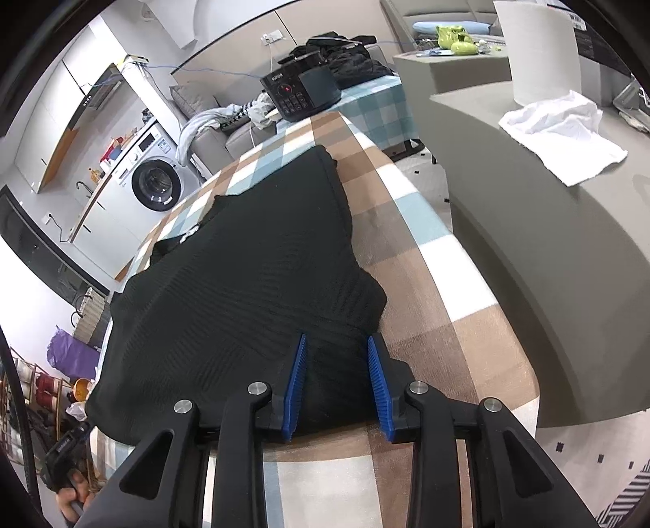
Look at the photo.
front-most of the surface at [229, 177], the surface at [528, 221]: The surface at [528, 221]
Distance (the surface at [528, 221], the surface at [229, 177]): 0.590m
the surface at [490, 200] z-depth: 0.238m
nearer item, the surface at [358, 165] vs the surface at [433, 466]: The surface at [433, 466]
